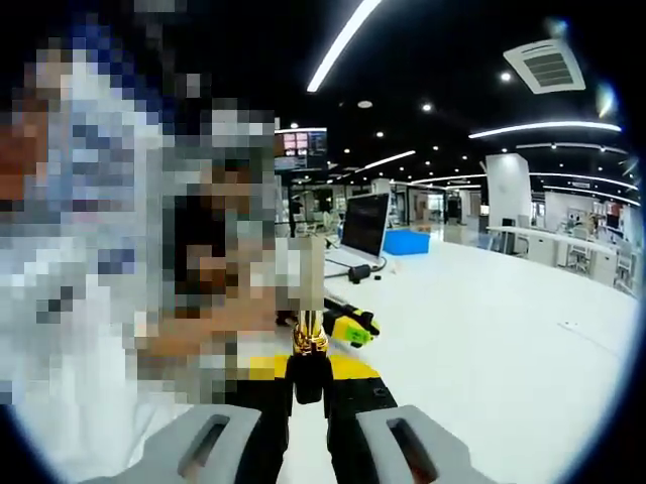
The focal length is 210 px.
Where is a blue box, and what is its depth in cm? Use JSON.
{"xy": [400, 242], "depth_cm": 89.5}
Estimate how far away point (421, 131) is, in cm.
352.1
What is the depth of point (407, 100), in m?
2.549
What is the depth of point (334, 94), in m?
2.617
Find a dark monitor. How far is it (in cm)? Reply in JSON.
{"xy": [366, 214], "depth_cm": 77.8}
